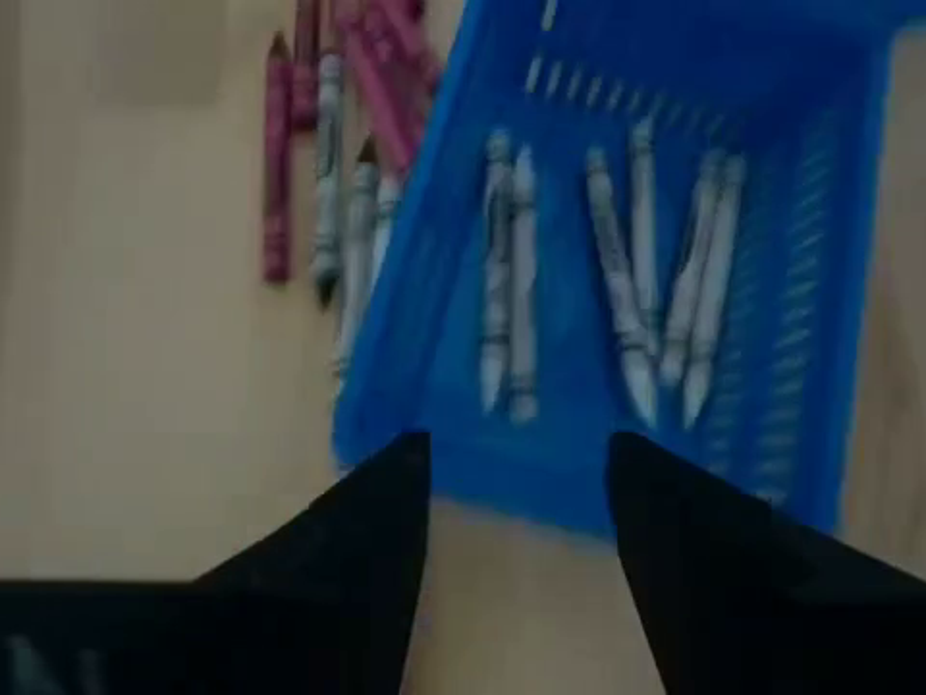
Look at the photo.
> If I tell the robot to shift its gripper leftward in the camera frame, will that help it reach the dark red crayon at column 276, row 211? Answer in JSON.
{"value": "yes"}
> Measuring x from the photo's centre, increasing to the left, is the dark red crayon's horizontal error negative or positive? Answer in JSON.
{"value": "positive"}
